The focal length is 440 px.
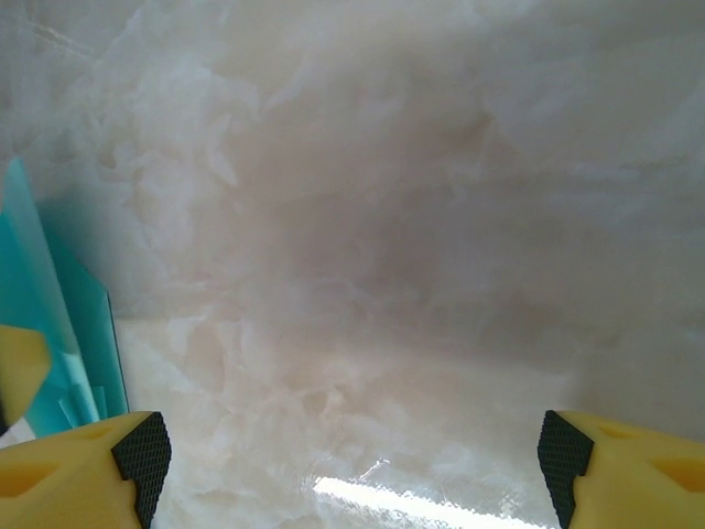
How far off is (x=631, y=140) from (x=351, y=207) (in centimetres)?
7.2

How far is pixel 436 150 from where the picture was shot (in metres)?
0.117

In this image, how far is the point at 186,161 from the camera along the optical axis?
0.533 ft

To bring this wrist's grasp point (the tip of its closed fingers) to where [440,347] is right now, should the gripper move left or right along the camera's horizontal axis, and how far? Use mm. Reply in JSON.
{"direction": "right", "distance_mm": 23}

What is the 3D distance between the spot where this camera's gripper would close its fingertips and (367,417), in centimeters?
3.7

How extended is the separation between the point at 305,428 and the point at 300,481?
18 millimetres

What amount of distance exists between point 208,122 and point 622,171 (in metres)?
0.132

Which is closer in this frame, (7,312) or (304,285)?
(304,285)

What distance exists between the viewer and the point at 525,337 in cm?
10.7

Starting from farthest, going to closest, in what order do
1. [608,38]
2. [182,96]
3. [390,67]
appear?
[182,96], [390,67], [608,38]

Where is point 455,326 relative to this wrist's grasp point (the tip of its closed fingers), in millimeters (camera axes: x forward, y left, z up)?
(22, -27, 20)

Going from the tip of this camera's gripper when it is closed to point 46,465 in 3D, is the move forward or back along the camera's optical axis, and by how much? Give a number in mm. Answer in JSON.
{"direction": "back", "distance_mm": 23}

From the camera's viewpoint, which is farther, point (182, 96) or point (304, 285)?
point (182, 96)

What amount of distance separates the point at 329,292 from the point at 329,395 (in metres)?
0.032

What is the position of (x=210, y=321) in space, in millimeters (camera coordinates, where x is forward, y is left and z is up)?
(158, 52, -19)

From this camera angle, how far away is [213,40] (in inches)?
6.09

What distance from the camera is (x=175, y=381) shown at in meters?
0.168

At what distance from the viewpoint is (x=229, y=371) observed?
0.154m

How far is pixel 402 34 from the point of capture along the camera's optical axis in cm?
12.1

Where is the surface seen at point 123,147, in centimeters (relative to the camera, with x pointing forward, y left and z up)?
(18.0, 9.6, 5.1)

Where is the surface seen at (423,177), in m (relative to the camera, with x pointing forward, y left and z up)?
(0.119, -0.019, 0.025)

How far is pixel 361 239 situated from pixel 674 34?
8.6cm

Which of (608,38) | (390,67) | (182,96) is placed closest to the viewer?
(608,38)

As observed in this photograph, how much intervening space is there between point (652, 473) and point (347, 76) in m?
0.119

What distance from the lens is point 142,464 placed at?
0.085 m

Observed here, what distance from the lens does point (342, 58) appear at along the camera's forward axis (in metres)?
0.130

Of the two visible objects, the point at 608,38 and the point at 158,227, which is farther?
the point at 158,227
